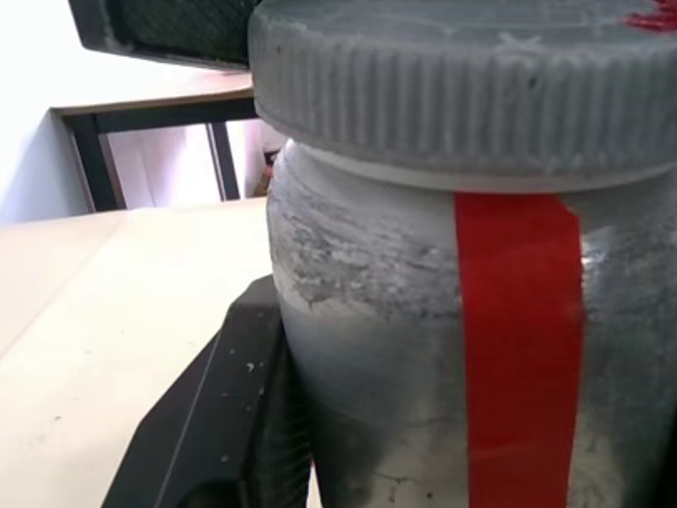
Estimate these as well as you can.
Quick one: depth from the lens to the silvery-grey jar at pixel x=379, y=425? 6.4 centimeters
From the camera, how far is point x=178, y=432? 6.4 centimeters
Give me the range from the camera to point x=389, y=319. 5.8 centimeters
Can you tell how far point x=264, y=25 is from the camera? 5.8 centimeters
